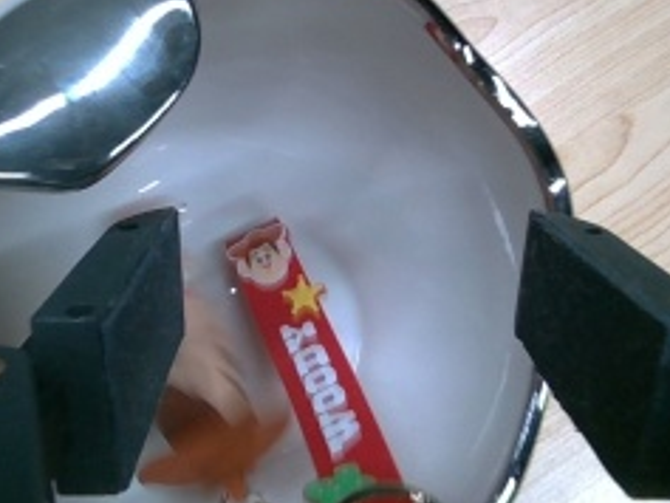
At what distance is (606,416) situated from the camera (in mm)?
82

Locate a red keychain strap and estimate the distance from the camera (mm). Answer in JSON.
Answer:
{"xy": [318, 354], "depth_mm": 145}

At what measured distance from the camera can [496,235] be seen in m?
0.135

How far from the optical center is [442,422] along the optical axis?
0.141 metres

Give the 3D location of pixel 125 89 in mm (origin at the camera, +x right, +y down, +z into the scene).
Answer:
(-28, -22, 79)

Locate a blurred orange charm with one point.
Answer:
(210, 425)

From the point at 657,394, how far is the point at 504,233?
6.4 centimetres

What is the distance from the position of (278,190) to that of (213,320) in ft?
0.126

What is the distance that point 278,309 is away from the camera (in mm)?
151

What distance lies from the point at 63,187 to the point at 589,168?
195 mm

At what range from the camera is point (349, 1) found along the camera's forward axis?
11.2 cm

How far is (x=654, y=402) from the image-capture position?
7.3 cm

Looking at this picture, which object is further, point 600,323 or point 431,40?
point 431,40

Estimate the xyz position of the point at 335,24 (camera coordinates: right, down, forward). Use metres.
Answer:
(0.000, -0.045, 0.118)

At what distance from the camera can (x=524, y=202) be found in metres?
0.126

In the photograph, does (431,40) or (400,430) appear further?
(400,430)

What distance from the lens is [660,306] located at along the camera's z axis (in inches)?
2.90

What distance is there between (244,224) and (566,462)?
12.3cm

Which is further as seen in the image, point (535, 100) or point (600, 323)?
point (535, 100)
